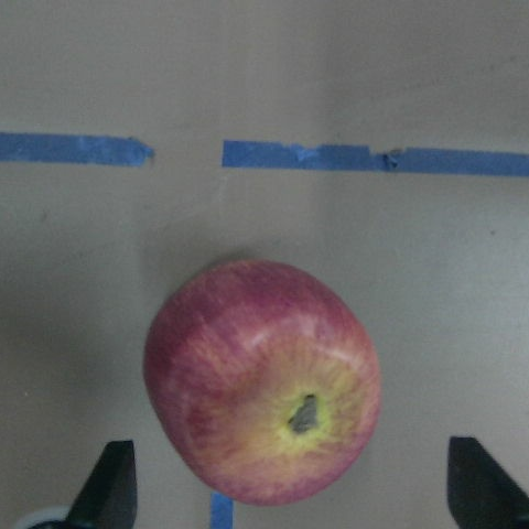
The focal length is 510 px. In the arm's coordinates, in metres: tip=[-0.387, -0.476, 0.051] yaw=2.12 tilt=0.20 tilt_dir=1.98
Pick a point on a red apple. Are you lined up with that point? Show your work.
Red apple: at (261, 371)
Where the gripper would land: (288, 449)
Gap right in the picture ≈ -0.010 m
Gap up in the picture ≈ 0.030 m
Picture right, in the arm's axes = (cos(yaw), sin(yaw)) = (cos(2.12), sin(2.12)) = (-0.522, 0.853)
Picture up, in the arm's axes = (-sin(yaw), cos(yaw)) = (-0.853, -0.522)
Move = gap right · picture right + gap up · picture up = -0.010 · (-0.522, 0.853) + 0.030 · (-0.853, -0.522) = (-0.020, -0.024) m
Target = tip + move = (-0.387, -0.476) + (-0.020, -0.024) = (-0.407, -0.500) m
Distance to move = √((-0.020)² + (-0.024)²) = 0.031 m
Lined up (within 0.02 m)? 0.031 ≥ 0.02, so no
